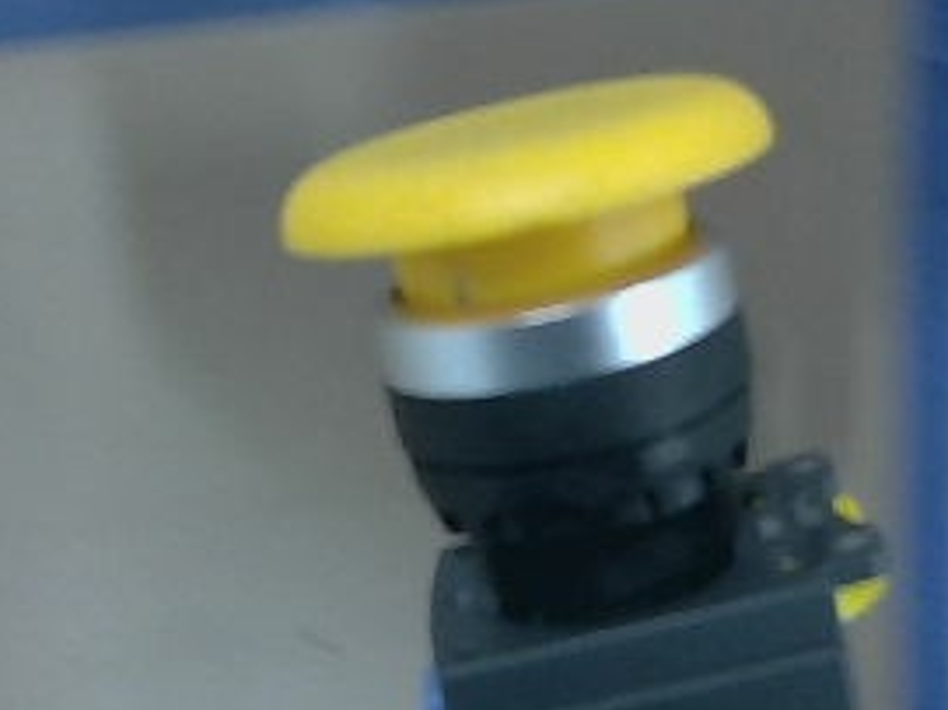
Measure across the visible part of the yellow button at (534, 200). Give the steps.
Real size ≈ 4.2 cm
Endpoints: (300, 255), (763, 147)
Apparent size = √((763 - 300)² + (255 - 147)²) = 475 px
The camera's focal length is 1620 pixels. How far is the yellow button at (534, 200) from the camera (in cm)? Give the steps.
Depth = focal length × real size / apparent size = 1620 × 4.2 / 475 = 14.3 cm
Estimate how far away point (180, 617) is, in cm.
24.8
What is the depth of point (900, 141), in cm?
23.1
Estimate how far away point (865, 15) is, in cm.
22.5
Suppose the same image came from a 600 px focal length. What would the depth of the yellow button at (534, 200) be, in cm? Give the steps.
Depth = focal length × real size / apparent size = 600 × 4.2 / 475 = 5.3 cm
